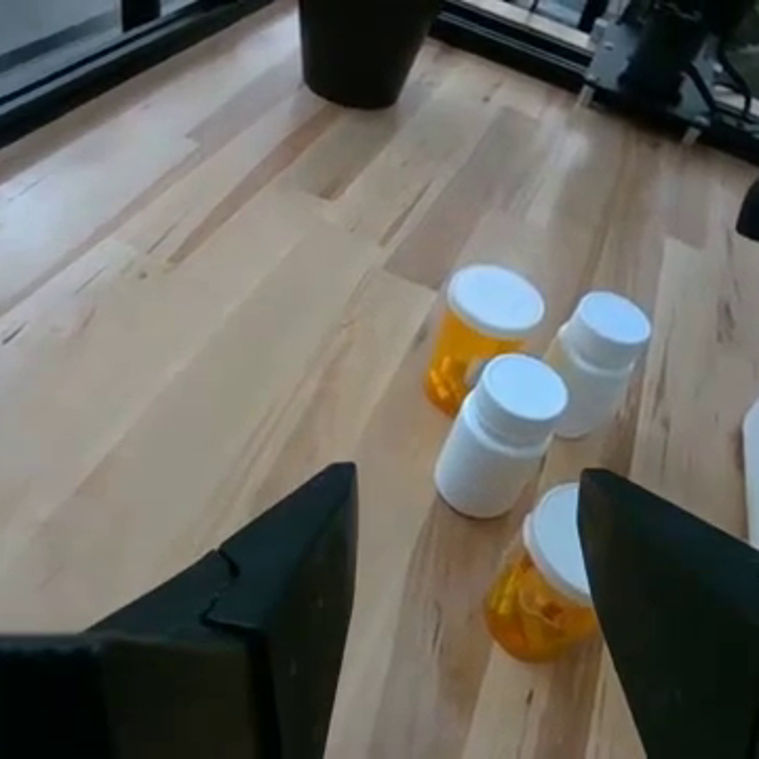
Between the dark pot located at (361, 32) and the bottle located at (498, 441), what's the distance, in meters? Straight line: 0.368 m.
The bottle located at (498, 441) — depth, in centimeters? About 27.5 cm.
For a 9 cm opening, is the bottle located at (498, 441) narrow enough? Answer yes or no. Yes
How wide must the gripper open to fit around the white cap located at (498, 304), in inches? It's about 1.8 in across.
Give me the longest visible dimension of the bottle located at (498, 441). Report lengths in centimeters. 7.5 cm or so.
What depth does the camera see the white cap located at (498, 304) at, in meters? It's roughly 0.315 m from the lens.
